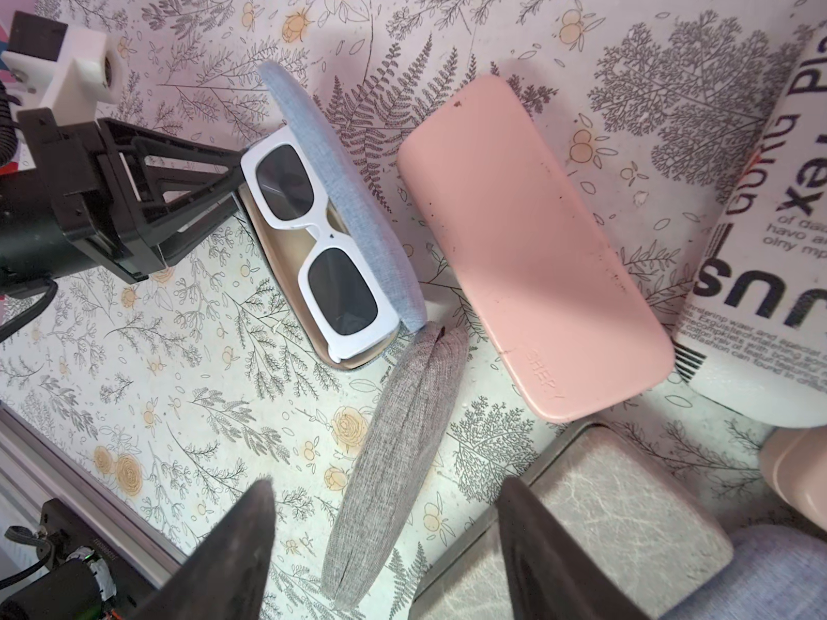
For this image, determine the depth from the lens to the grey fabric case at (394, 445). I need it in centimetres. Approximately 19.2 centimetres
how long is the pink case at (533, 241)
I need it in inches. Approximately 6.5 inches
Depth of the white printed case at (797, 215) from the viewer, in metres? Approximately 0.139 metres
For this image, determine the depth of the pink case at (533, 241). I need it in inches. Approximately 6.9 inches
